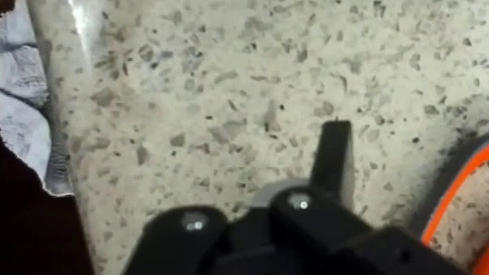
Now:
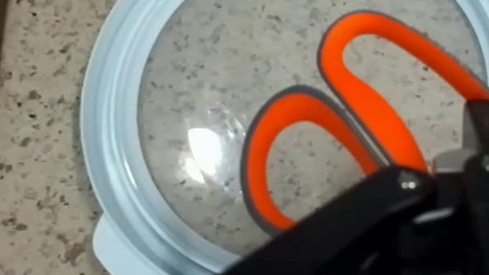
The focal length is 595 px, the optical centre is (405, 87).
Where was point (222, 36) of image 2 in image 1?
out of view
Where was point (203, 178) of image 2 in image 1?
out of view
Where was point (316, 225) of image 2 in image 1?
on the gripper
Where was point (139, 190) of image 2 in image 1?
out of view
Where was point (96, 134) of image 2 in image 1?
out of view
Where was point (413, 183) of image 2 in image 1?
on the gripper
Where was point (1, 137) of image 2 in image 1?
out of view
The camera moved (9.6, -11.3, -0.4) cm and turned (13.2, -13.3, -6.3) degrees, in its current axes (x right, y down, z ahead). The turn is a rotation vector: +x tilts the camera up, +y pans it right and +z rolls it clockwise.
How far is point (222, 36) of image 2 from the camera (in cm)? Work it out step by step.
Match in image 1: out of view, so can't triangulate
Estimated depth ~ 27.3 cm
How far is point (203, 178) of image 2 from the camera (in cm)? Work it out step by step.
Match in image 1: out of view, so can't triangulate
Estimated depth ~ 24.7 cm
